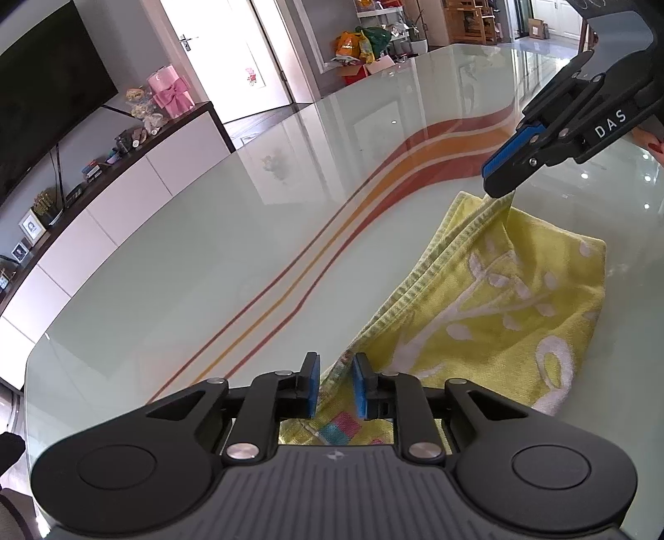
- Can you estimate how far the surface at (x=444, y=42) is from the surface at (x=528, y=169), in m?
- 3.513 m
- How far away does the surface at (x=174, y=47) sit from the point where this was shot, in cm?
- 109.7 cm
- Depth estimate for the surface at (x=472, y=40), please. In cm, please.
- 218.8 cm
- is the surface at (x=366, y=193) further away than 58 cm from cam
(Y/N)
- N
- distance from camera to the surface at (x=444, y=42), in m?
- 2.332 m
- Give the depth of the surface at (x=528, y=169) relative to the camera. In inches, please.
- 5.7 in
